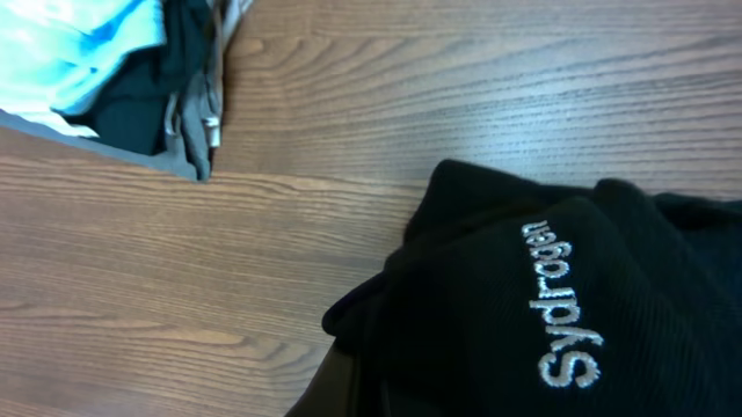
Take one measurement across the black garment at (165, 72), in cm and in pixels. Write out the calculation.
True size ≈ 12.2 cm
Endpoints: (104, 143), (209, 22)
Apparent size = √((209 - 104)² + (143 - 22)²) = 160 px
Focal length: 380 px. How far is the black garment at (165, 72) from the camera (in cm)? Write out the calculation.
Distance = focal length × true size / apparent size = 380 × 12.2 / 160 = 29.0 cm
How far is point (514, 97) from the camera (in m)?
0.305
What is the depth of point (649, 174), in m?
0.290
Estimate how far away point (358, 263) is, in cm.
34.3
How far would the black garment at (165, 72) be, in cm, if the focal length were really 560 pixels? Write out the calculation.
Distance = focal length × true size / apparent size = 560 × 12.2 / 160 = 42.7 cm
